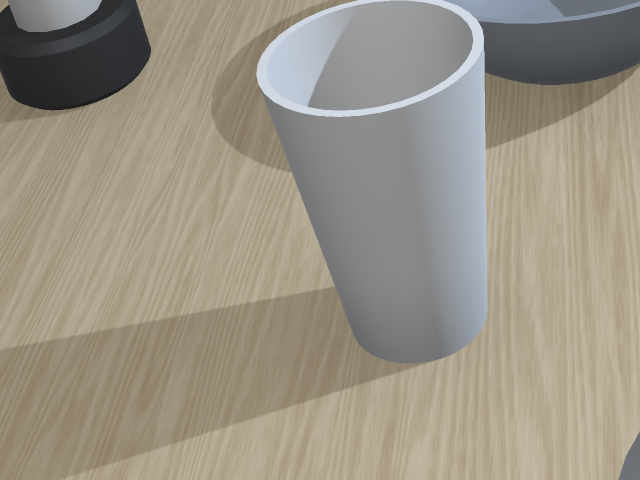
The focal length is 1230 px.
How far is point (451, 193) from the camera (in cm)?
35.1
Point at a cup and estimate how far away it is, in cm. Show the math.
Pixel: (390, 165)
Endpoints: (296, 183), (485, 180)
Apparent span = sqrt((485 - 296)^2 + (183 - 180)^2) = 189 px
Real span: about 5.6 cm
Depth = focal length * real span / apparent span = 1230 * 5.6 / 189 = 36.4 cm
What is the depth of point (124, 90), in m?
0.57
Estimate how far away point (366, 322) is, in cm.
38.8
